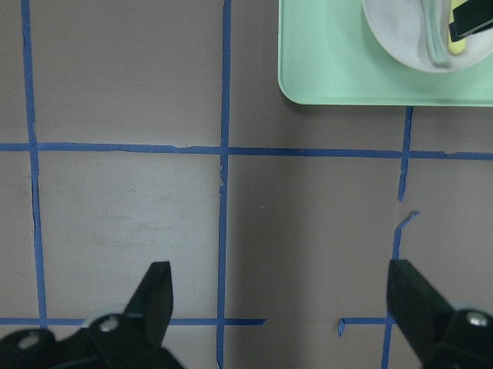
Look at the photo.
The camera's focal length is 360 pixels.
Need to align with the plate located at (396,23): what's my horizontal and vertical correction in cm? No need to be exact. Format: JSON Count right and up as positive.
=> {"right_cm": 16, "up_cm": 17}
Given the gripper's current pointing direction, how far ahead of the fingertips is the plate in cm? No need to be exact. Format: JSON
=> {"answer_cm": 32}
